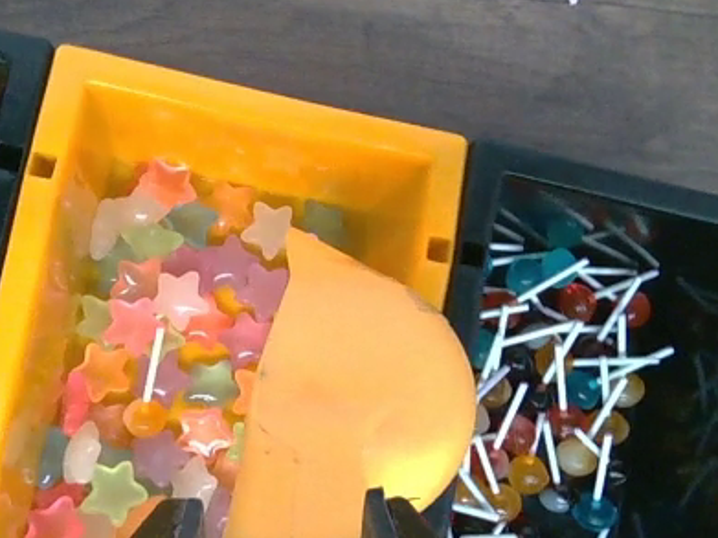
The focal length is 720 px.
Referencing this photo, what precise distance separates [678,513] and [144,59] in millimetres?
252

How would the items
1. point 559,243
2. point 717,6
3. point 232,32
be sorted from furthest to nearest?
1. point 717,6
2. point 232,32
3. point 559,243

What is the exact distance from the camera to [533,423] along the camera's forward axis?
0.859 ft

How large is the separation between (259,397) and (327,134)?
91mm

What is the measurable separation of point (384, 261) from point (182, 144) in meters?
0.071

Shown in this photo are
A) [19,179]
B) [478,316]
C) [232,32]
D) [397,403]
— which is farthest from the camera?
[232,32]

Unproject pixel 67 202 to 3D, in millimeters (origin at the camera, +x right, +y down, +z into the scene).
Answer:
(-80, -18, 188)

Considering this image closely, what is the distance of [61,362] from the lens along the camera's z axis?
8.39 inches

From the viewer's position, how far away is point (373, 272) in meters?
0.162

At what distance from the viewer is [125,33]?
273 mm

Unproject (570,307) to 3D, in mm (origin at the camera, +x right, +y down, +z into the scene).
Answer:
(73, 14, 262)

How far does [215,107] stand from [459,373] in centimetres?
9.7

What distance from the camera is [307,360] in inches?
5.41

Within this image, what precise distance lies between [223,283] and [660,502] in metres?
0.170

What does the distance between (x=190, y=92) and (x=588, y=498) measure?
0.657 feet

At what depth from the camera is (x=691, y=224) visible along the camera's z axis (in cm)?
22.5

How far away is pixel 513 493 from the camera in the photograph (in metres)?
0.259

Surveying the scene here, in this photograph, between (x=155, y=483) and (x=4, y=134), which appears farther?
(x=155, y=483)

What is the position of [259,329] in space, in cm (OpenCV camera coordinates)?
(-3.2, 2.0, 22.9)

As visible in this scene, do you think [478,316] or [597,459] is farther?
[597,459]

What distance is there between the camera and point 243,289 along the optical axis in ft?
0.756

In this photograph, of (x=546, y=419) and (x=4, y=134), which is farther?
(x=546, y=419)

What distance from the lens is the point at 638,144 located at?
31.7 cm
